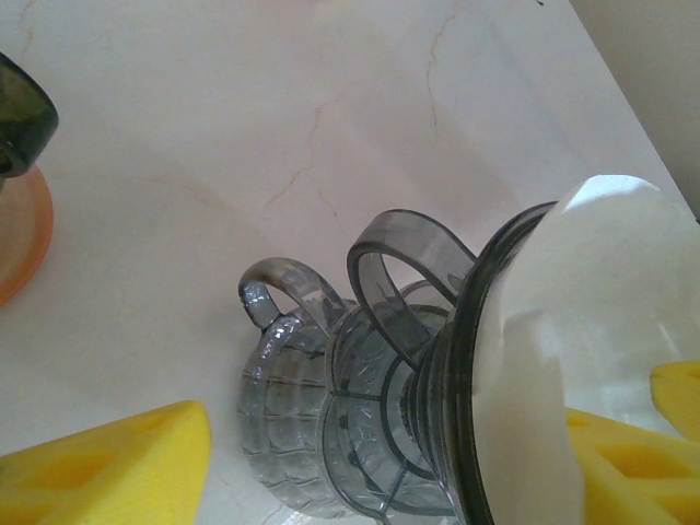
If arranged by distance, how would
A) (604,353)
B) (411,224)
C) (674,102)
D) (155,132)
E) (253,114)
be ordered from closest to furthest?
(411,224), (604,353), (155,132), (253,114), (674,102)

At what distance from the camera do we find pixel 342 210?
284 millimetres

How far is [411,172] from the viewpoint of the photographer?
32.2 cm

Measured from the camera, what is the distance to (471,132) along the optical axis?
1.201 feet

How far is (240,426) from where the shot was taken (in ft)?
0.700

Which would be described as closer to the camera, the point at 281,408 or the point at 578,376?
the point at 578,376

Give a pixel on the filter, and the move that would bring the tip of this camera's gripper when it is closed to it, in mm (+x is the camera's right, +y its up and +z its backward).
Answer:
(580, 317), offset (66, 19, -31)

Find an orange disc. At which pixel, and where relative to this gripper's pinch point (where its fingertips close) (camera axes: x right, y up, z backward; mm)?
[16,234], offset (-150, 47, -96)

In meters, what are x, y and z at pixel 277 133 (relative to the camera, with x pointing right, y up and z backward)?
(-0.047, 0.083, -0.277)

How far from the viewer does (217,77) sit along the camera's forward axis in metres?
0.268

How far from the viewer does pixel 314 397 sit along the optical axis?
0.544ft

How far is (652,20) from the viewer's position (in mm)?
513

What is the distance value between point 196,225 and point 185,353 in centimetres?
6.9

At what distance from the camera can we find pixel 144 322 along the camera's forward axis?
212mm

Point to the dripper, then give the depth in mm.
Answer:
[340, 428], 145 mm

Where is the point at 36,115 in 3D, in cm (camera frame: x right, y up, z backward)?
(-5.9, 2.8, -8.0)

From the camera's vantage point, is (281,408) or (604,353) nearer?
(604,353)

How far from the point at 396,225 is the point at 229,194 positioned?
0.172 meters

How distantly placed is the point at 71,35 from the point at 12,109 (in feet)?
0.683

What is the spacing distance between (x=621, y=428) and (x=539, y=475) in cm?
1.7
